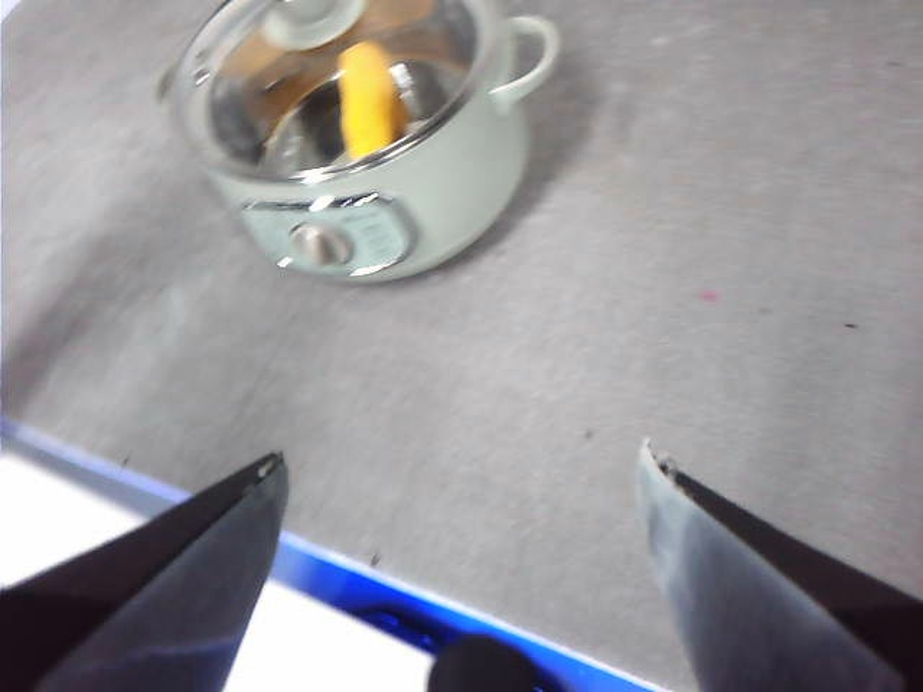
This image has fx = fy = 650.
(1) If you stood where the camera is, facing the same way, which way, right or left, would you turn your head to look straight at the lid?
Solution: left
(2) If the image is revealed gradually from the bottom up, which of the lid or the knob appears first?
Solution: the knob
